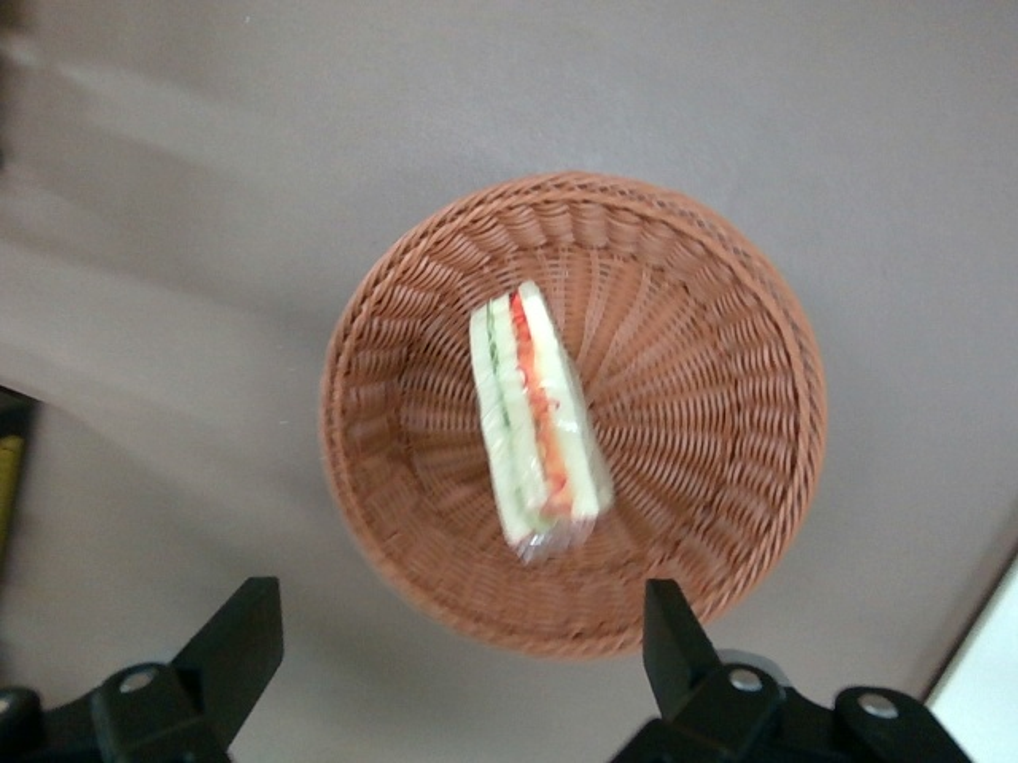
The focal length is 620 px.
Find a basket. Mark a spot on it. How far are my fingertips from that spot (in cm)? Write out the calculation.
Where the fingertips would meet: pixel (467, 587), depth ≈ 16.3 cm
Basket: pixel (687, 337), depth ≈ 38.2 cm
Forward = object depth - fingertip depth = 38.2 - 16.3 = 21.9 cm
Right of the fingertips ≈ 12.0 cm
Down from the fingertips ≈ -8.5 cm
Total distance = sqrt(forward^2 + right^2 + down^2) = sqrt(21.9^2 + 12.0^2 + (-8.5)^2) = 26.4 cm
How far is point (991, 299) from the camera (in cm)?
37.9
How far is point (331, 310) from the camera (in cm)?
40.9
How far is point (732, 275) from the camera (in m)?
0.334
